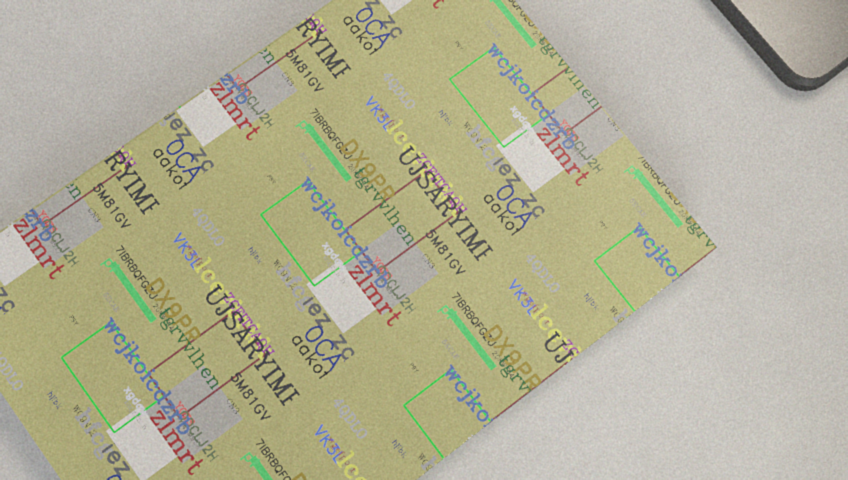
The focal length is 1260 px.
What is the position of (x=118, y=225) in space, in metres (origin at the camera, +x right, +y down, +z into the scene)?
(-0.089, -0.004, 0.369)

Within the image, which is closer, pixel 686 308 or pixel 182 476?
pixel 182 476

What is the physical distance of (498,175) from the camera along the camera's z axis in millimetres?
374

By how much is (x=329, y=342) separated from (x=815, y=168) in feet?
0.52

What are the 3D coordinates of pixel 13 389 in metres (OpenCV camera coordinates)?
(-0.117, 0.042, 0.358)

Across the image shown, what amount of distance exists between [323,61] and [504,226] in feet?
0.24

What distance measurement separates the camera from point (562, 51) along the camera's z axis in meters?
0.40

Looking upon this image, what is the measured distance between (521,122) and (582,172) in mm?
24

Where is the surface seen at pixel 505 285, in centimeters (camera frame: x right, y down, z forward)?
(2.4, 1.3, 36.8)

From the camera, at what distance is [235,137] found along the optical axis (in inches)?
14.78

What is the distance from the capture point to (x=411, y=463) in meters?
0.36

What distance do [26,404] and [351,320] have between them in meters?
0.10

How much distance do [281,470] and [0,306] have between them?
9.4cm

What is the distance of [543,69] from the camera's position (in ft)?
1.25

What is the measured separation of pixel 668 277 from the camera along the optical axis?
0.37m

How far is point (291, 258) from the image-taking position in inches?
14.49

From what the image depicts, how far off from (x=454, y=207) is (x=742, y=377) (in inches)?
3.93

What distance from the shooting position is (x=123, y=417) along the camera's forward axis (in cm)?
35.7

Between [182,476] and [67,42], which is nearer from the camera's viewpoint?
[182,476]

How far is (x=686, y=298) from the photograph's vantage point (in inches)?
14.98
